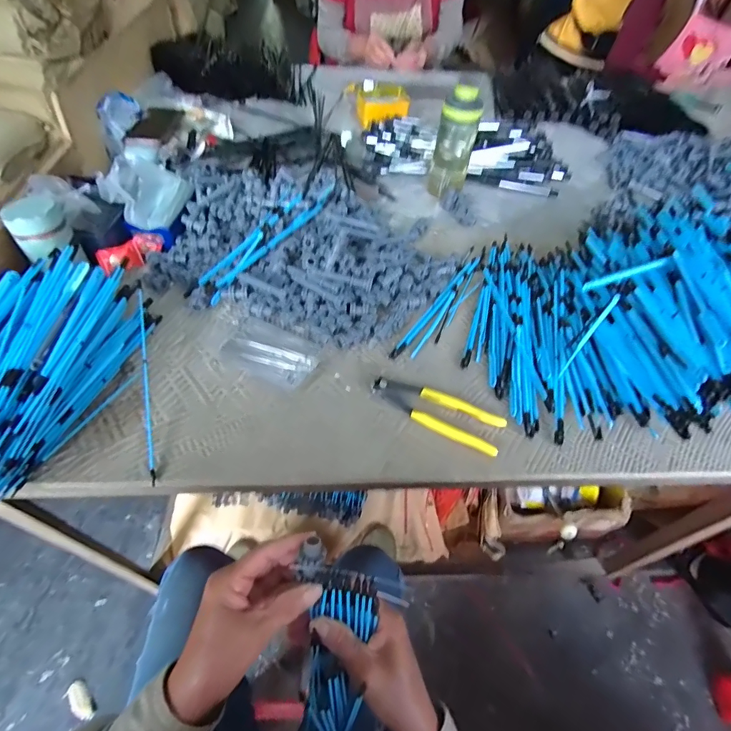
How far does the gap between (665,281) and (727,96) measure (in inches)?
48.44

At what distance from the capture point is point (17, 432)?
397 millimetres

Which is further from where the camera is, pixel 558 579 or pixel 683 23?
pixel 683 23

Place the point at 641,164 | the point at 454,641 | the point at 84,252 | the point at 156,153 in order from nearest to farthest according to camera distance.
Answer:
1. the point at 84,252
2. the point at 156,153
3. the point at 641,164
4. the point at 454,641

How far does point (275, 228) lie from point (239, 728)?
692 mm

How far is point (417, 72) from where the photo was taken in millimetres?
1183

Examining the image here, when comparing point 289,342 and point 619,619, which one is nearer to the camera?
point 289,342

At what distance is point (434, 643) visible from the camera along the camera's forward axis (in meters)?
0.987

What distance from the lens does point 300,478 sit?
1.541 feet

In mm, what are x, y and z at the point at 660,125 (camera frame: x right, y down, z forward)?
(681, -554, 967)

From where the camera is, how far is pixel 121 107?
789 mm

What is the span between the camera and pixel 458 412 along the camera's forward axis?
513 millimetres

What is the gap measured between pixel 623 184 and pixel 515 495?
2.387 feet

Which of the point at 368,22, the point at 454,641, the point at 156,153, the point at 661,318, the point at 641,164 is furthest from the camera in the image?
the point at 368,22

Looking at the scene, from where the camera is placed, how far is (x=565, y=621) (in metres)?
1.025

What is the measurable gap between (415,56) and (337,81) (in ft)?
0.846

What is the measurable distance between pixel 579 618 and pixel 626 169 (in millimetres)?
1046

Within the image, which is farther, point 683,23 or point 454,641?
point 683,23

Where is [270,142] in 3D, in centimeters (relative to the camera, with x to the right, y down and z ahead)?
(-18.8, -44.1, 83.0)

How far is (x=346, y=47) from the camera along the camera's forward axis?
131.1cm

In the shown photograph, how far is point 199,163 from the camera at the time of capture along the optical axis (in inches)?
31.00

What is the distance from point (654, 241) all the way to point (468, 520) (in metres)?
0.751

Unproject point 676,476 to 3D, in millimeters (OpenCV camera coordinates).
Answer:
(365, 129, 491)
